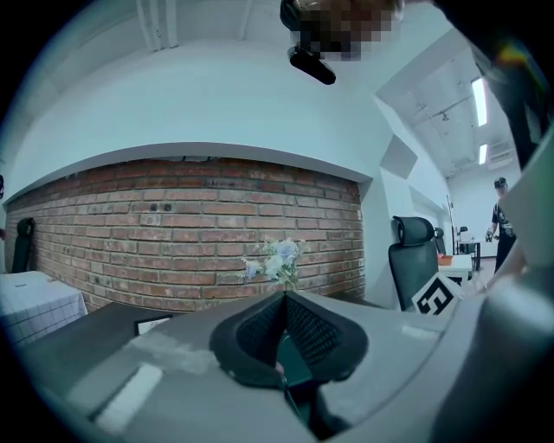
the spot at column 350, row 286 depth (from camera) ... 64.3cm
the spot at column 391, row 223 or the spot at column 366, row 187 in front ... the spot at column 391, row 223
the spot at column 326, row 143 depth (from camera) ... 56.0cm
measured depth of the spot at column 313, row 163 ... 56.0cm
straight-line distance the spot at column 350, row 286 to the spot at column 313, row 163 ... 68.4cm
